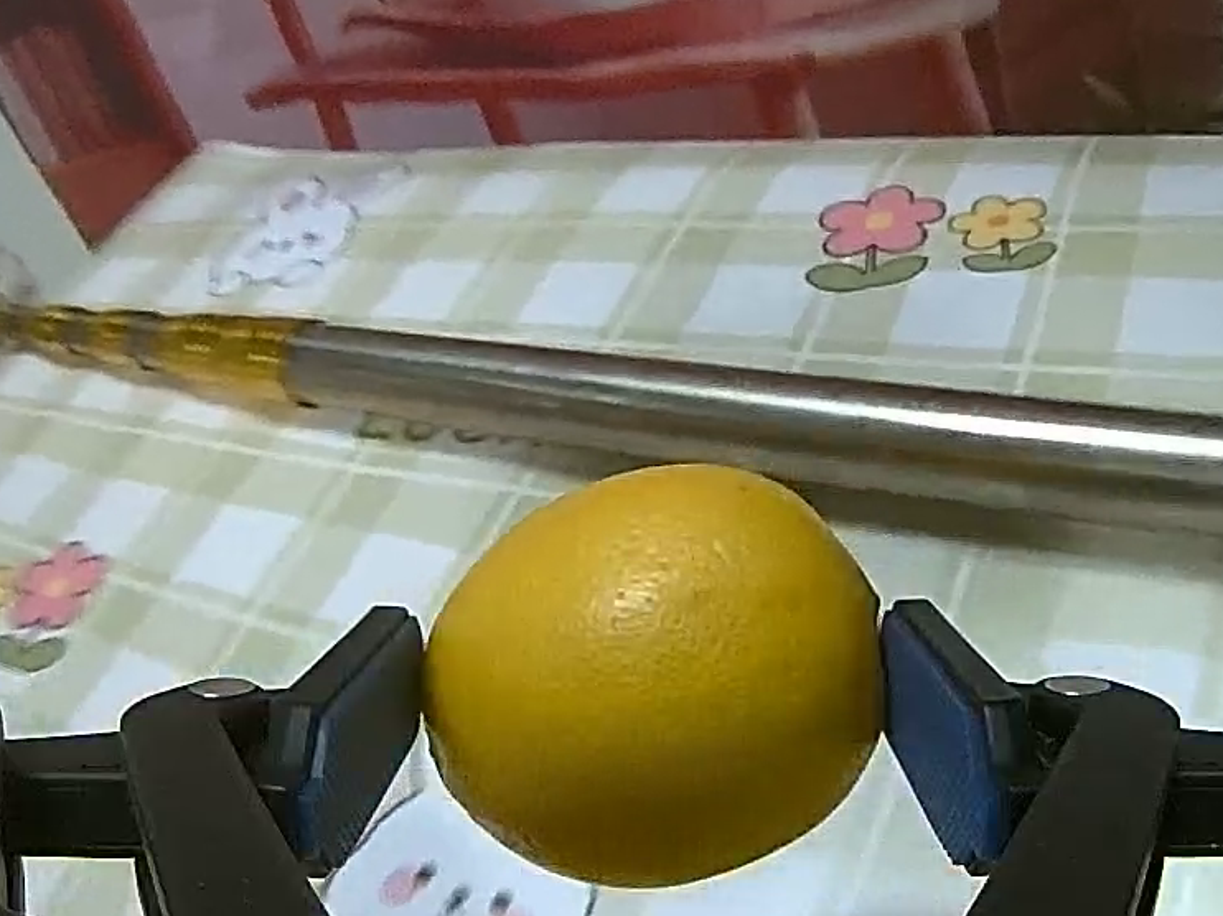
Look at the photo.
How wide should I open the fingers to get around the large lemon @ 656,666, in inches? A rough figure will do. about 2 inches
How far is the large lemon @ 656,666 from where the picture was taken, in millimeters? about 120 millimeters
